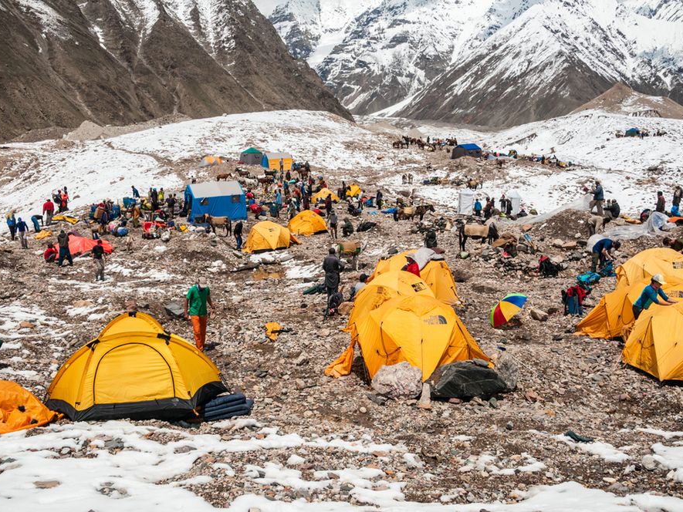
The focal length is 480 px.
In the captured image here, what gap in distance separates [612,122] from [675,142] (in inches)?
812

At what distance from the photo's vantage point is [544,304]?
14562mm

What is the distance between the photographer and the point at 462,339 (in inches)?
373

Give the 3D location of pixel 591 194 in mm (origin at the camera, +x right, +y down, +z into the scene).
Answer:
(12150, -2988, 23889)

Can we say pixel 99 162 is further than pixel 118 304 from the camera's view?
Yes

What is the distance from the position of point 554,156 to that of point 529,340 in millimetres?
48345

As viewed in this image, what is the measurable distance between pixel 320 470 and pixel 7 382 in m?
5.29

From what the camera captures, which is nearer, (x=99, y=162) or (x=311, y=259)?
(x=311, y=259)

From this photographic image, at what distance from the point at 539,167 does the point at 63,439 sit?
1773 inches

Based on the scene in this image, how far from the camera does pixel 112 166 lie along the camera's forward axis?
39771mm

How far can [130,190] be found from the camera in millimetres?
34408

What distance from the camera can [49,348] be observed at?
11.4 metres

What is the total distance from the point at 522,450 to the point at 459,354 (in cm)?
248

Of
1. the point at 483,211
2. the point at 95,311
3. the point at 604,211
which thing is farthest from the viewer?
the point at 483,211

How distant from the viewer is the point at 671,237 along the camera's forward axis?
20.1 metres

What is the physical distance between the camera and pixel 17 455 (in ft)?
20.1

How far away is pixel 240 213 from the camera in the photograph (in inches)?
1092

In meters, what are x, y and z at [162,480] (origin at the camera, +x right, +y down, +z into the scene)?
(-2.25, 2.82, 5.96)

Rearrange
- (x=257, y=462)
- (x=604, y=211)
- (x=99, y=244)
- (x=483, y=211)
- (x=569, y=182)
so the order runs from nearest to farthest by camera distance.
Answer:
(x=257, y=462) < (x=99, y=244) < (x=604, y=211) < (x=483, y=211) < (x=569, y=182)

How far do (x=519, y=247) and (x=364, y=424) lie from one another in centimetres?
1383

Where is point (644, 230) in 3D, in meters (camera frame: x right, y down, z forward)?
(12.84, -1.07, 20.94)

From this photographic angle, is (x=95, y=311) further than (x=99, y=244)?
No

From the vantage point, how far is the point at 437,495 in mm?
6031
